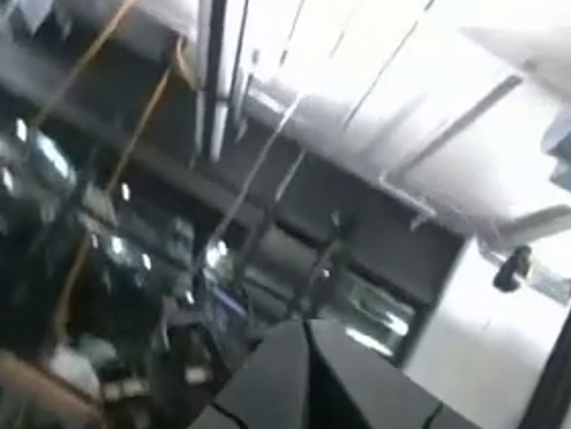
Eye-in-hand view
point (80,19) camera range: 5.0 metres
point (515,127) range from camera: 3.8 metres
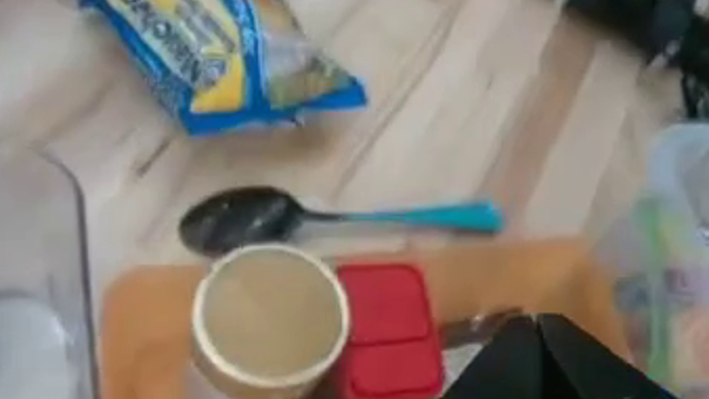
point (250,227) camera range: 0.4 metres
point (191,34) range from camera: 0.4 metres
